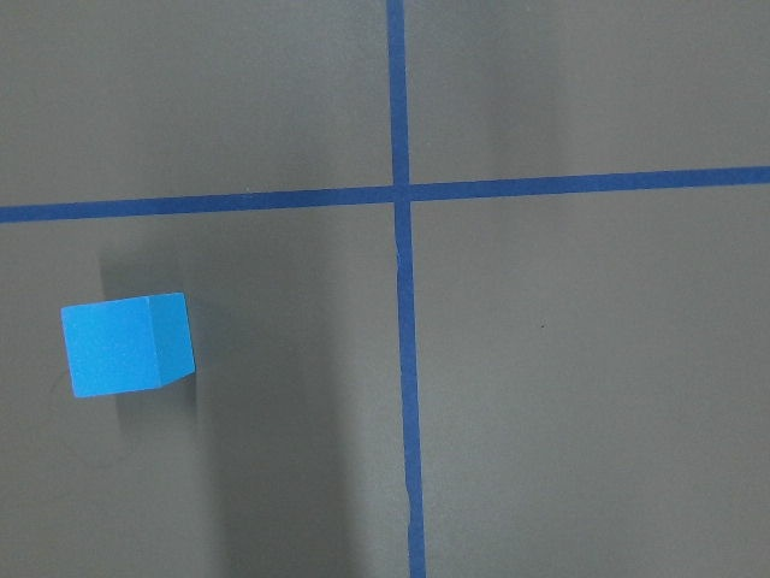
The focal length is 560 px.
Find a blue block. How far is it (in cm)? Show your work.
Pixel: (126, 343)
Endpoints: (67, 353), (189, 336)
Span in pixels = √((189 − 67)² + (353 − 336)²) = 123 px
True span ≈ 6.7 cm
Distance = focal length × true span ÷ span in pixels = 560 × 6.7 ÷ 123 = 30.5 cm
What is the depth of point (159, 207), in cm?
34.6
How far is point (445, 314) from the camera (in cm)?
34.4
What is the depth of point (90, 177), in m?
0.346
